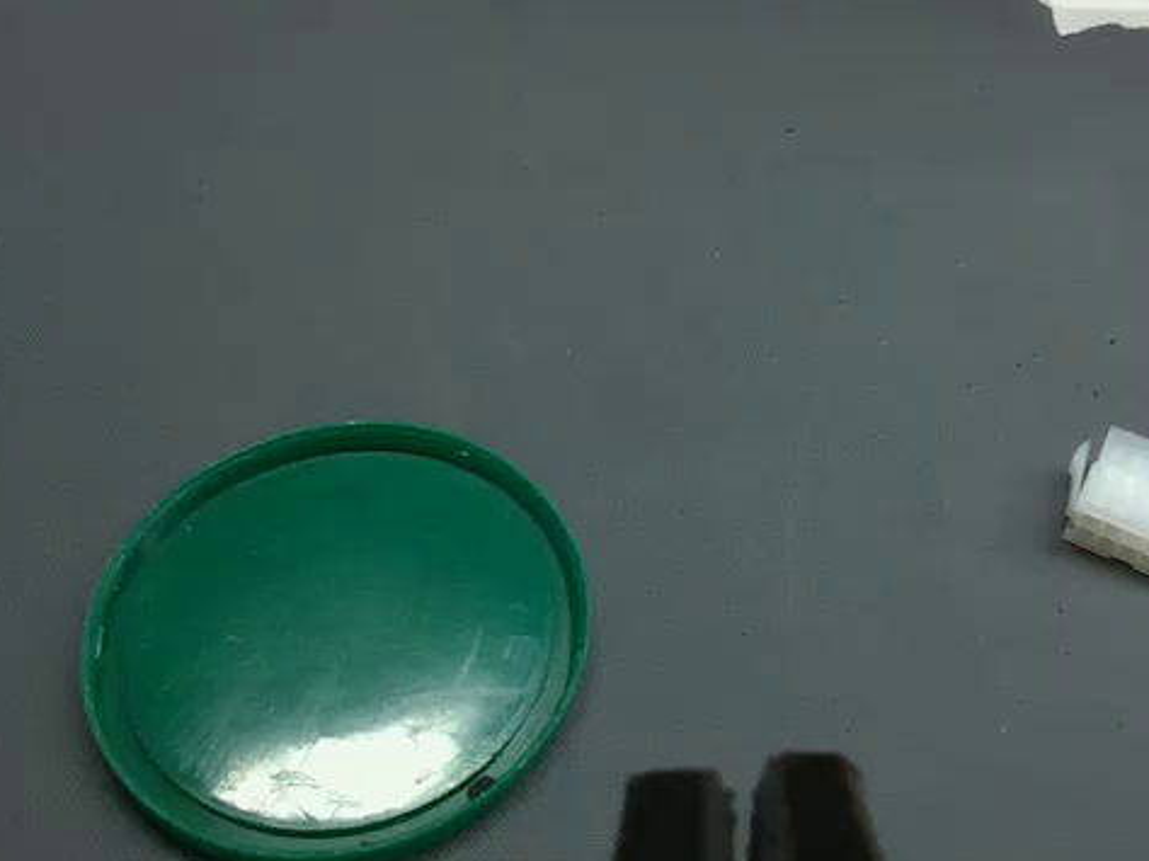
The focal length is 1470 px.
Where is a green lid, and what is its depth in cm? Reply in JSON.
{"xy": [335, 646], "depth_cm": 26.4}
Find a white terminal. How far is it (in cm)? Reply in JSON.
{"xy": [1145, 505], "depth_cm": 28.8}
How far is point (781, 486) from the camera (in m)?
0.302
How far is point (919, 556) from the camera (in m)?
0.292
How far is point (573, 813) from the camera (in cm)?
24.9
